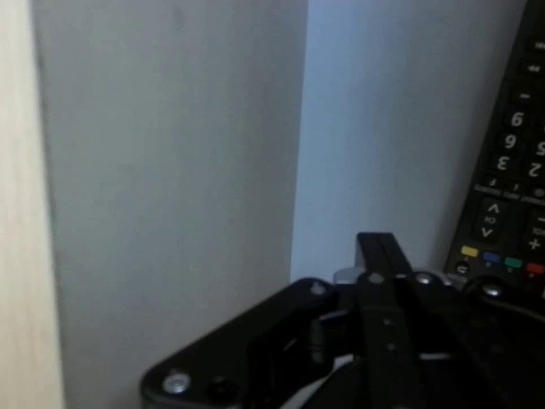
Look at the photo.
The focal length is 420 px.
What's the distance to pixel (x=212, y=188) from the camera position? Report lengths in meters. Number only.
0.139
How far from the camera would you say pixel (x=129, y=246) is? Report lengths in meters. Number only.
0.100
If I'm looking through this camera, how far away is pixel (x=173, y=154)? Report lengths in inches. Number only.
4.5
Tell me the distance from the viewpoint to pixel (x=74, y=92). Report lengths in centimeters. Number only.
7.9
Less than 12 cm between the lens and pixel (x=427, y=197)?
no
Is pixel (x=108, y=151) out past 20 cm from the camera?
no
